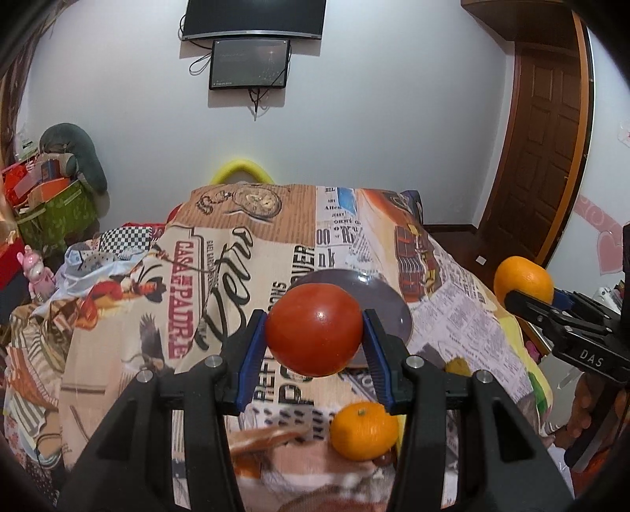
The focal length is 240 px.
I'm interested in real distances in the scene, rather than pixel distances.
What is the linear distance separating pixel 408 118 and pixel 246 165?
3.502ft

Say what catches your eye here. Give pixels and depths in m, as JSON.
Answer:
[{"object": "tomato", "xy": [314, 330], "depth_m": 0.094}, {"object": "mandarin", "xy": [363, 430], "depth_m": 0.170}, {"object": "plate", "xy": [394, 311], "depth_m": 0.360}, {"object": "cloth-covered tabletop", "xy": [118, 355], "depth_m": 0.216}]

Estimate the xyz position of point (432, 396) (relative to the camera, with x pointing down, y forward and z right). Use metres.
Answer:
(0.044, 0.059, 0.036)

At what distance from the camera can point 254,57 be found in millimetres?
872

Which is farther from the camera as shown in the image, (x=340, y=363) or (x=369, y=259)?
(x=369, y=259)

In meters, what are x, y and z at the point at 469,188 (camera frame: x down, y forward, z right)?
(-0.581, 1.789, 1.378)

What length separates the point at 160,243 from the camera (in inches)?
15.46

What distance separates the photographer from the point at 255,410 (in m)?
0.221

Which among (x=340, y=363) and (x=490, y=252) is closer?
(x=340, y=363)

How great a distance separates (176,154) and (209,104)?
329mm

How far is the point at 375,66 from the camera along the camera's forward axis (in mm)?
1083

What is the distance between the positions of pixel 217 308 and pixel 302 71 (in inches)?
50.41

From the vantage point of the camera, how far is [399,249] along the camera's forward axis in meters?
0.521

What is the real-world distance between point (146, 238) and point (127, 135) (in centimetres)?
81.6

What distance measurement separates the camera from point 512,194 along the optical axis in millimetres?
1515

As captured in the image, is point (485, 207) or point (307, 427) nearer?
point (307, 427)

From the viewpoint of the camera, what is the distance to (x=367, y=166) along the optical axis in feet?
4.803

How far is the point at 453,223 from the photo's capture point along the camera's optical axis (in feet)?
6.491
